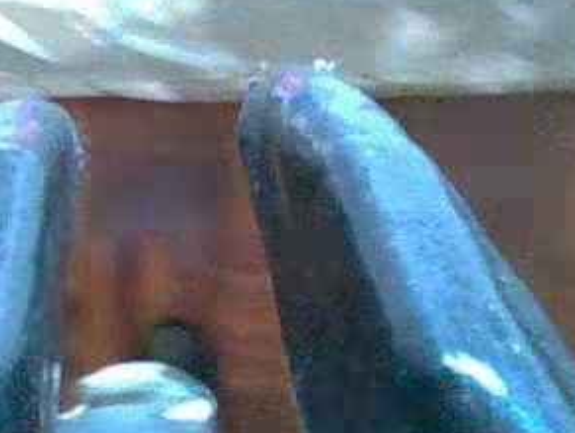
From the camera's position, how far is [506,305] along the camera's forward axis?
6.4 cm

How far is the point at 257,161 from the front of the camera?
9.4cm

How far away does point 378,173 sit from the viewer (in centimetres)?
7.2

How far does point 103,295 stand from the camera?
2.333 feet

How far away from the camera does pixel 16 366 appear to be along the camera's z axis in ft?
0.184

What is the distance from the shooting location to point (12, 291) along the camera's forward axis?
5.8 centimetres

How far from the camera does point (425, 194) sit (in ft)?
0.230

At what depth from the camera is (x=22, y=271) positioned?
2.34 inches
